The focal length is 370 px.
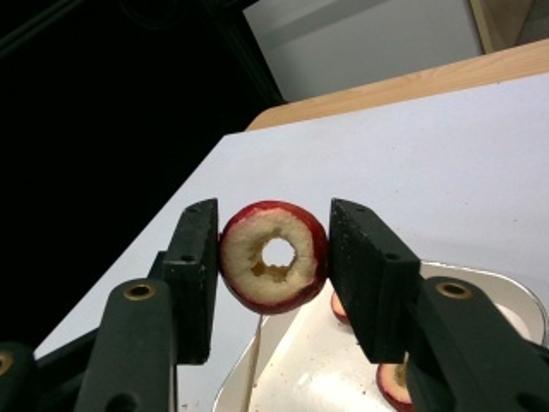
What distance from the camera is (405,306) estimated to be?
0.070 m

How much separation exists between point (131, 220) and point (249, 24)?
98.2 cm

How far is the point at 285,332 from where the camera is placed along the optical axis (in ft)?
0.866

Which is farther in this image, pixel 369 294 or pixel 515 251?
pixel 515 251

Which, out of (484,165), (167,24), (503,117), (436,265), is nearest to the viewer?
(436,265)

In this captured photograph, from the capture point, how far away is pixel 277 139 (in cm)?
51.1

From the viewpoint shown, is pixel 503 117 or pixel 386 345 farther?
pixel 503 117

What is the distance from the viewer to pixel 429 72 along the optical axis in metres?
0.456

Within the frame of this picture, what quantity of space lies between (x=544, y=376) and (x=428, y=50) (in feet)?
4.883

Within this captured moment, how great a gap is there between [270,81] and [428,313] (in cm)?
166.1

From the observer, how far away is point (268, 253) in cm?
34.2

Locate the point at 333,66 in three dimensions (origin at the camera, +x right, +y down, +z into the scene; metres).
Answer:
(0.237, -0.571, 1.544)

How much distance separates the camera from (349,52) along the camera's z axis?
4.853ft

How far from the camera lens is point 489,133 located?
30.5cm

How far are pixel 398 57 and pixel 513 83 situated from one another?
1.180 meters

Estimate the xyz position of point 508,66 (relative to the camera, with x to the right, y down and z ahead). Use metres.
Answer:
(0.226, -0.136, 0.380)

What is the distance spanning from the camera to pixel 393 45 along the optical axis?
1.381m
